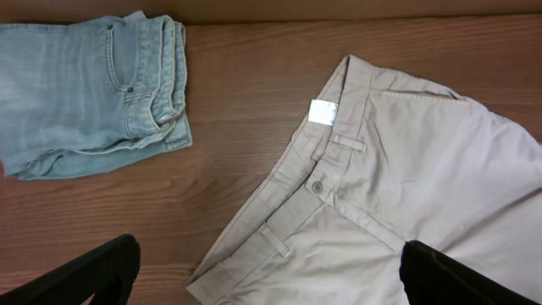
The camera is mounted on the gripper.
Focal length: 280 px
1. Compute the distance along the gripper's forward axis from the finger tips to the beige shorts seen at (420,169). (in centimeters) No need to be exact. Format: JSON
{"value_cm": 31}
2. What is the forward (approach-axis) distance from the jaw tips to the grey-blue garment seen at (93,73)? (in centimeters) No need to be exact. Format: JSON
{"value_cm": 34}
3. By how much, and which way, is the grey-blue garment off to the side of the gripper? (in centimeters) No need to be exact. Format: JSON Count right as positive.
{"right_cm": -26}
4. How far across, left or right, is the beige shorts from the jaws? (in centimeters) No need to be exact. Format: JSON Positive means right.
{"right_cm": 24}
